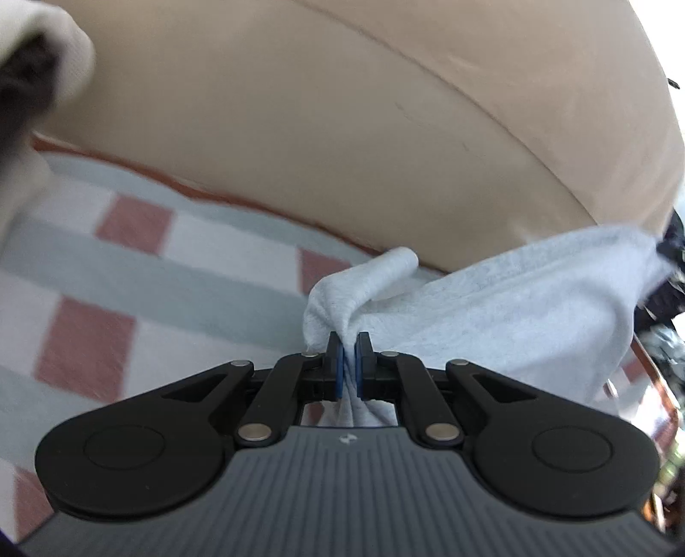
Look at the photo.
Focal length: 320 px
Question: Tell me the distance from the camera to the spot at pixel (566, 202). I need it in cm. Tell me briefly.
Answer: Somewhere near 40.5 cm.

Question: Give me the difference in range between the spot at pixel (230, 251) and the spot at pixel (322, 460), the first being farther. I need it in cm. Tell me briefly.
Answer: Just about 23.3 cm.

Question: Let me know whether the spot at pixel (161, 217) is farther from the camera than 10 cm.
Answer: yep

